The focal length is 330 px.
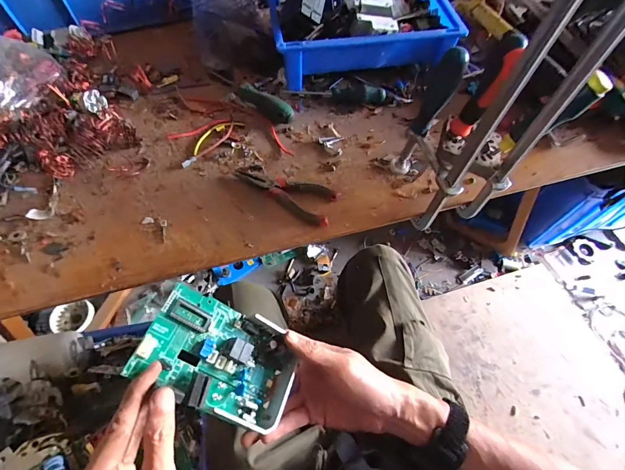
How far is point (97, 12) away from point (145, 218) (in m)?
0.440

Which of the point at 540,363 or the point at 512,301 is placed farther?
the point at 512,301

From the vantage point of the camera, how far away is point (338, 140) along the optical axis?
530 mm

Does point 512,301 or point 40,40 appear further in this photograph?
point 512,301

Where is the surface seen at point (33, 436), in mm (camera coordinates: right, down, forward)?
(-488, 351, 582)

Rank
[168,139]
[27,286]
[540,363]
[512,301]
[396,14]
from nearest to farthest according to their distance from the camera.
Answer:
[27,286] < [168,139] < [396,14] < [540,363] < [512,301]

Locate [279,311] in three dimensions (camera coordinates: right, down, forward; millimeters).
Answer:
(-59, 134, 583)

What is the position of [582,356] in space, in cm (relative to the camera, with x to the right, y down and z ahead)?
(83.8, 37.6, 103.4)

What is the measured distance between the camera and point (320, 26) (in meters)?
0.533

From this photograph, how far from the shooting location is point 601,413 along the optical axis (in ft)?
3.083

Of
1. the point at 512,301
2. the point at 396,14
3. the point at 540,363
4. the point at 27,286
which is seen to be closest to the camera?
the point at 27,286

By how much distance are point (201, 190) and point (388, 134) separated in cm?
30.4

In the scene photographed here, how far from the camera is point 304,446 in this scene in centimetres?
44.5

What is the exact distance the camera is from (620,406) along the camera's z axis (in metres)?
0.956

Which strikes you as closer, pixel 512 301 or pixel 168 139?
pixel 168 139

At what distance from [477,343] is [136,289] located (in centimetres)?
115.3

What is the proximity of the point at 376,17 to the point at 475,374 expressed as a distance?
0.992 m

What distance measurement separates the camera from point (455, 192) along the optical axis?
0.405 m

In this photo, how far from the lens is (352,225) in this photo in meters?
0.464

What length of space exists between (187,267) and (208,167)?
16.0cm

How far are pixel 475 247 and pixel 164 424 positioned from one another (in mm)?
1228

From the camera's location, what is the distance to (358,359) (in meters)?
0.331

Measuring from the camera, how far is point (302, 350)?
32.0cm
